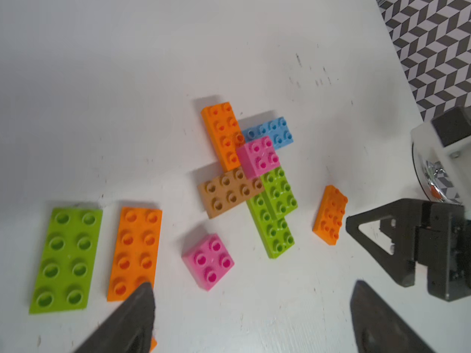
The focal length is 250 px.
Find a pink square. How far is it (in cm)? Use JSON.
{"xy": [207, 260], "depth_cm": 21.3}
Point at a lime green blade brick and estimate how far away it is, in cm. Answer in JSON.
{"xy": [63, 283], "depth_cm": 17.1}
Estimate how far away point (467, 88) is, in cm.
52.8
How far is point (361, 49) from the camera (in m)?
0.467
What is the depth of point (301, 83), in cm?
36.1
